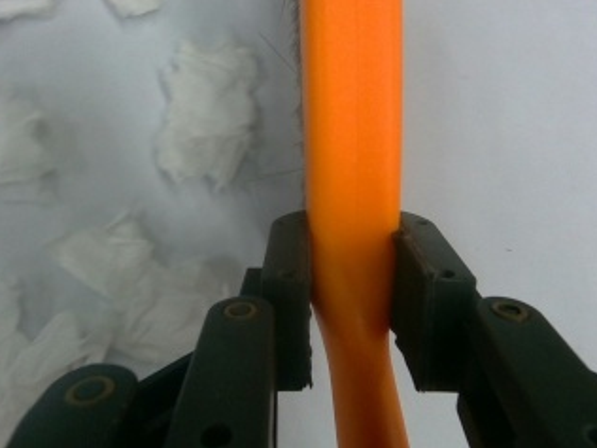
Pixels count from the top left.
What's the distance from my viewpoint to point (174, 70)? approx. 155 mm
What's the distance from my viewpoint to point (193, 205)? approx. 155 mm
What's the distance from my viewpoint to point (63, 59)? approx. 148 mm
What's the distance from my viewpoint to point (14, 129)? approx. 141 mm
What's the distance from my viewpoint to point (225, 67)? approx. 159 mm
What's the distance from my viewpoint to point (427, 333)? approx. 76 mm
